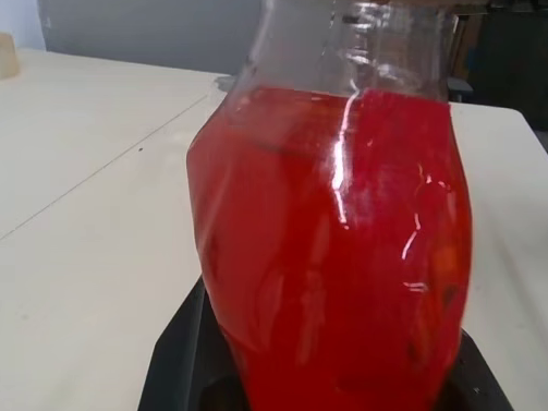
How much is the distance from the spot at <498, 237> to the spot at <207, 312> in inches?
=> 11.9 in.
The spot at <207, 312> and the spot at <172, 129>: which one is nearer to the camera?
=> The spot at <207, 312>.
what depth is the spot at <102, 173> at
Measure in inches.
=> 14.2 in.
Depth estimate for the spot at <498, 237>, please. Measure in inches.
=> 12.3 in.
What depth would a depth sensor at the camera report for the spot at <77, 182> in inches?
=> 13.6 in.
